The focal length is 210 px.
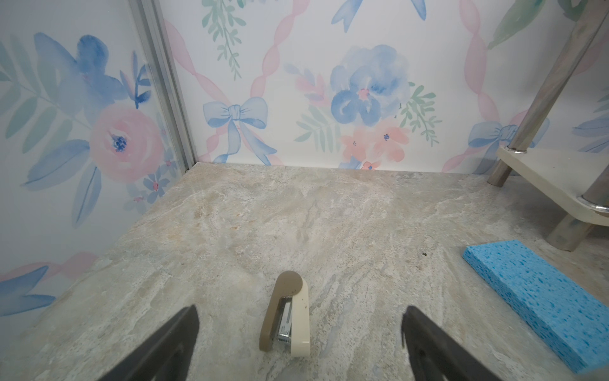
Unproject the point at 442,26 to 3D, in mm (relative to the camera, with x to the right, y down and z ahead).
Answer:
(246, -271, 366)

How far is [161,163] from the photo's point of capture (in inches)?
17.31

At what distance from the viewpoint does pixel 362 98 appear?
0.43m

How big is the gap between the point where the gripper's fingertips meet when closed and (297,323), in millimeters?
103

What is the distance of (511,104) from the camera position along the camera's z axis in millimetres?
416

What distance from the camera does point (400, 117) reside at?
1.455 ft

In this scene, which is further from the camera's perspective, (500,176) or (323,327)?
(500,176)

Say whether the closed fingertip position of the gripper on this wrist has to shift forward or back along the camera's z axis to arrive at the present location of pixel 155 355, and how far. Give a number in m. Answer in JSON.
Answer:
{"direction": "back", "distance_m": 0.027}

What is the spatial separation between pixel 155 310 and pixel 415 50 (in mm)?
530

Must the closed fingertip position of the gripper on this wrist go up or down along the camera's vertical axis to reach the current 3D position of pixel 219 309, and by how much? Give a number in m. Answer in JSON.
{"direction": "down", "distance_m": 0.057}

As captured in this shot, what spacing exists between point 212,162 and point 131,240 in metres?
0.27

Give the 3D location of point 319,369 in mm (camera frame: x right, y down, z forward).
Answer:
(17, 135, 178)

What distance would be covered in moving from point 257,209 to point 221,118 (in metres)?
0.24

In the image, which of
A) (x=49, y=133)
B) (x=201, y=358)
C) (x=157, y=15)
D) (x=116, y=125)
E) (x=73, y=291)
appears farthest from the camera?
(x=157, y=15)

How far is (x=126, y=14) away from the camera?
1.146ft

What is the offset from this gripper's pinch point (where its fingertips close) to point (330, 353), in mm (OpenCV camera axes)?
(28, 79, 93)

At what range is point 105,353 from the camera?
0.609 feet

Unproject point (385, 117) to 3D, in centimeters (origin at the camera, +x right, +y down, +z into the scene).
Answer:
(17.9, -15.2, 44.6)

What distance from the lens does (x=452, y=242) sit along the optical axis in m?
0.30

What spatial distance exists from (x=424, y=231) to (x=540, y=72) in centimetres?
36.9

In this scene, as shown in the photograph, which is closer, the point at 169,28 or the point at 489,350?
the point at 489,350

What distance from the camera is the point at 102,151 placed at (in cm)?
32.4

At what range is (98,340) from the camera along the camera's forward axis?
7.63 inches

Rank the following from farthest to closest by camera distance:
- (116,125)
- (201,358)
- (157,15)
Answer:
(157,15) → (116,125) → (201,358)

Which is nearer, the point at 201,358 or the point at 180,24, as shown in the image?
the point at 201,358

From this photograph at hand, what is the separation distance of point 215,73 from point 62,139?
0.26m

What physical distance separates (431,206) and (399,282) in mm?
178
